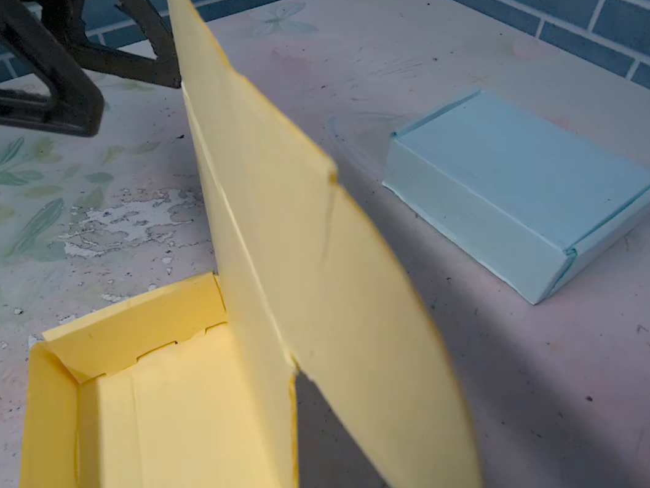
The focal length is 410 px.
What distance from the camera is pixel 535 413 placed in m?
0.232

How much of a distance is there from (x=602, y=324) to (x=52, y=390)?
0.328 m

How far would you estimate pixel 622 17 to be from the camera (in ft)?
1.629

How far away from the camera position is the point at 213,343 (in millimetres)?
255

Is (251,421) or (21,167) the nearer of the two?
(251,421)

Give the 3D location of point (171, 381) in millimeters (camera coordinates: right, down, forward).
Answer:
(-93, 79, 237)

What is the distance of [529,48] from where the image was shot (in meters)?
0.528

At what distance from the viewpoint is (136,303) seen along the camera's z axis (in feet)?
0.747

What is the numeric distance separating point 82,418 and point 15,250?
0.170 meters

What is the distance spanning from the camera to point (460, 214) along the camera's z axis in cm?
30.6

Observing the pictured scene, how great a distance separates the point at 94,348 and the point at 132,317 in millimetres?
28

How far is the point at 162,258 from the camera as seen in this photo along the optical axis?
31.0 centimetres

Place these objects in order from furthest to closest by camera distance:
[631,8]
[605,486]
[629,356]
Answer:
[631,8], [629,356], [605,486]

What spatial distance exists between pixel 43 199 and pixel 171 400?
242mm

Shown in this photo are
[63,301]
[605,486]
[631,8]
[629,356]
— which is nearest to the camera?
[605,486]

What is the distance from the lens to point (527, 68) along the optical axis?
0.498 m

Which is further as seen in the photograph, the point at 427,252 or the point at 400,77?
the point at 400,77

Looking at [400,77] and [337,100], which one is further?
[400,77]

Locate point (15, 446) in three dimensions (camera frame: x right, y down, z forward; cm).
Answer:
(-17.8, 10.9, 21.3)

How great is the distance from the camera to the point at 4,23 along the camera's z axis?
0.122m

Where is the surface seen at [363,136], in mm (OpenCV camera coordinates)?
(35, -93, 418)

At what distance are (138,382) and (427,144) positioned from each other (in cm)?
25.6

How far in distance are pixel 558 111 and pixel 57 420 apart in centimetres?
48.0
